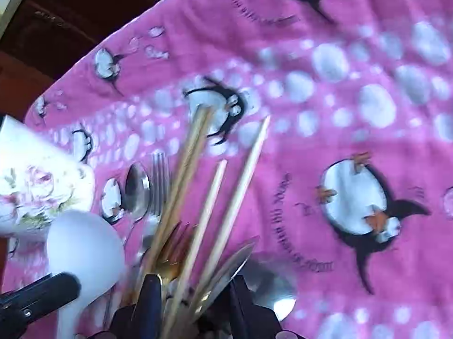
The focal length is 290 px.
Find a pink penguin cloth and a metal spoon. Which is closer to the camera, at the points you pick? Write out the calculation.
Pink penguin cloth: pixel (396, 49), depth ≈ 10.1 cm
Metal spoon: pixel (136, 201), depth ≈ 21.8 cm
Depths: 10.1 < 21.8
Closer: pink penguin cloth
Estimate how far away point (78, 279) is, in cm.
17.3
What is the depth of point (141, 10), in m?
0.785
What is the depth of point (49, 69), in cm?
111.5
